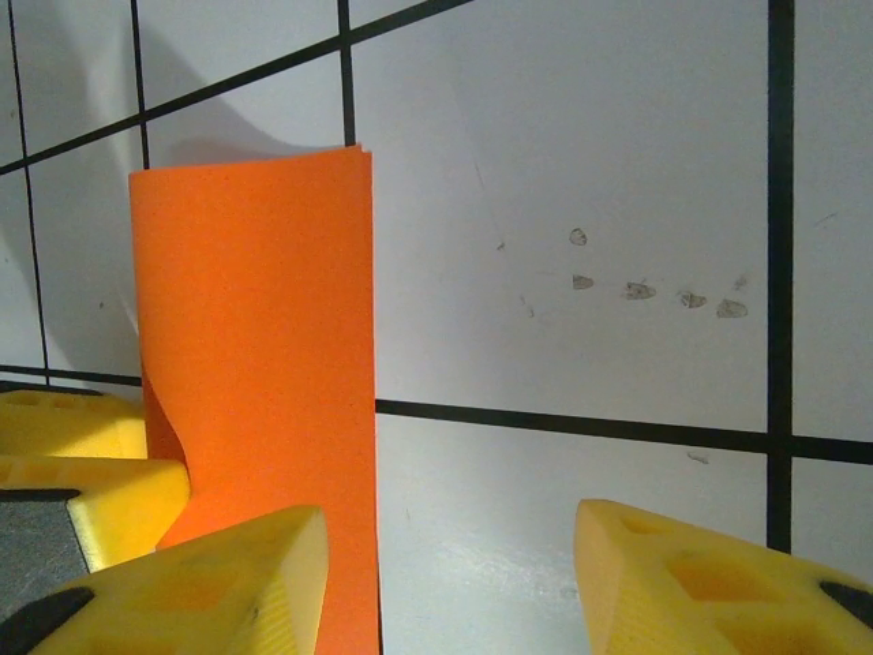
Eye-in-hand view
How far should the end effector advance along its axis to be level with the paper @ column 259, row 382? Use m. Return JSON.

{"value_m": 0.075}

side-to-side offset of the paper @ column 259, row 382 from fingertips
Use m. Return JSON. Use signs: + is left.

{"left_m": 0.057}

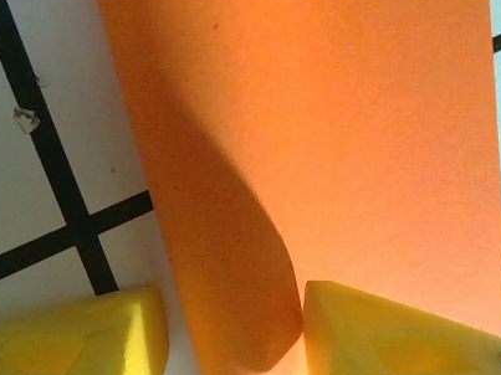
How far should the end effector advance along its axis to be level with the orange paper sheet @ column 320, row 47? Use m. Return JSON.

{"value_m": 0.020}

side-to-side offset of the orange paper sheet from fingertips
Use m. Return JSON. Positive means left.

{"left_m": -0.018}

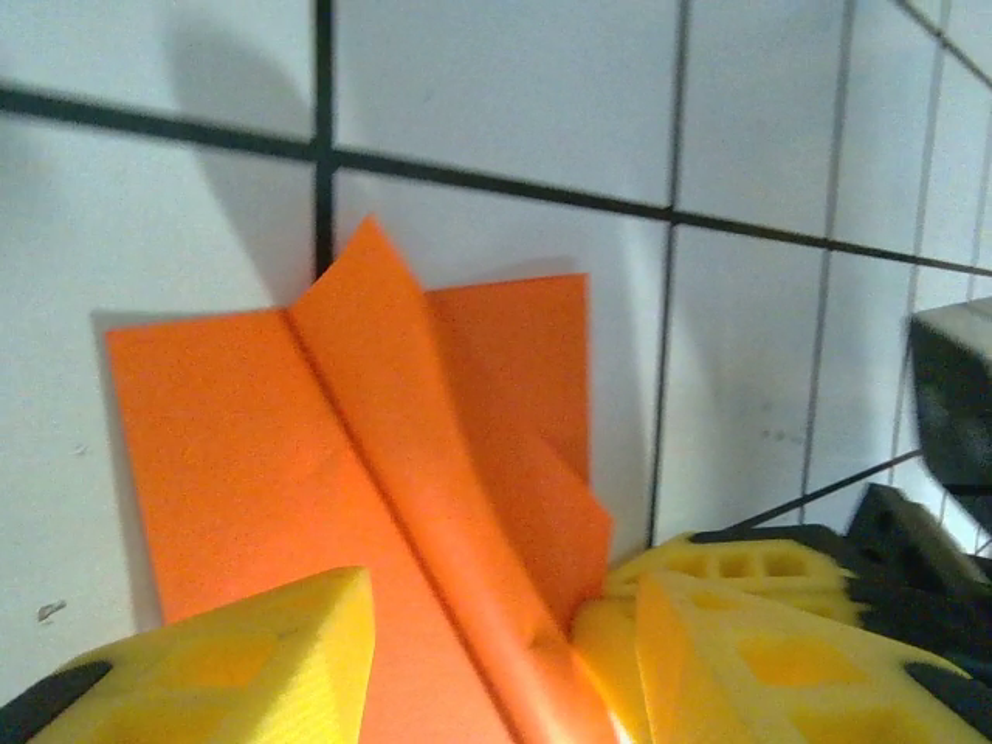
How far should the end effector advance along its axis to be level with the paper plane @ column 374, row 450? Use m. Return JSON.

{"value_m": 0.027}

side-to-side offset of the paper plane @ column 374, row 450 from fingertips
Use m. Return JSON. Positive means left.

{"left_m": 0.024}

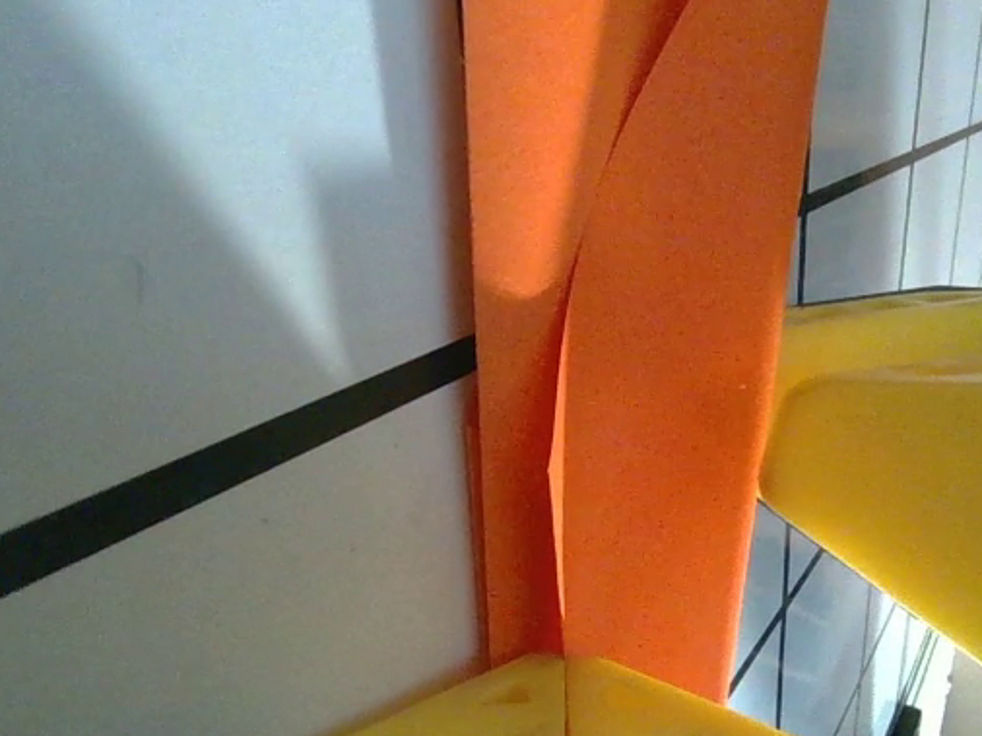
How far should the end effector advance along its axis to be level with the sheet @ column 666, row 334? Use m. Return JSON.

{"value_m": 0.014}

side-to-side offset of the sheet @ column 666, row 334 from fingertips
Use m. Return JSON. Use signs: + is left.

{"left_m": -0.012}

